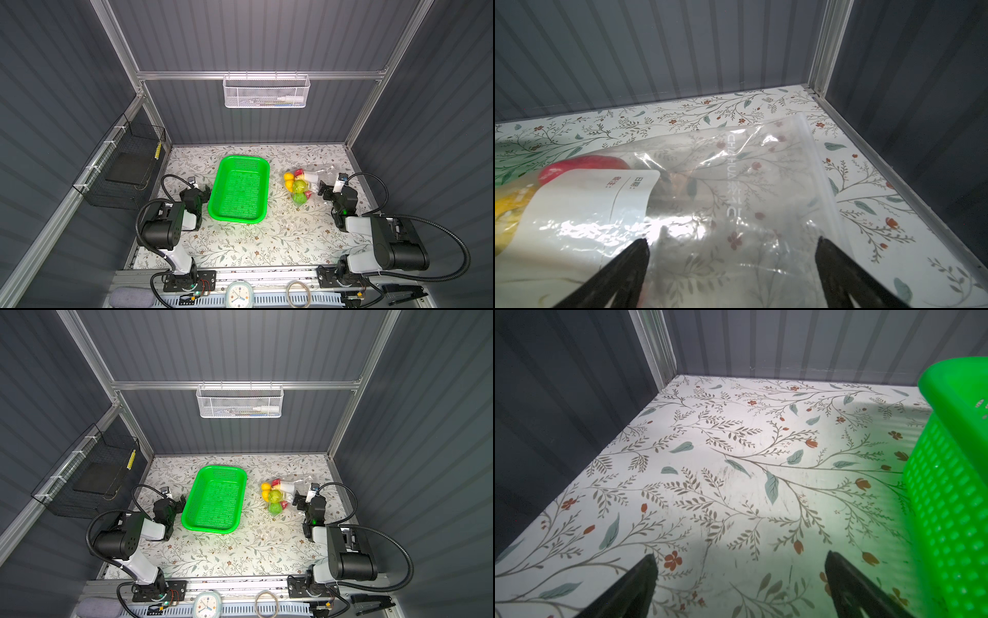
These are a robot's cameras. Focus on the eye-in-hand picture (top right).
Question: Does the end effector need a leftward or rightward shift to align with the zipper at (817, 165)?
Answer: Right

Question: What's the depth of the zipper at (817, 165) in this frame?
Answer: About 25.5 centimeters

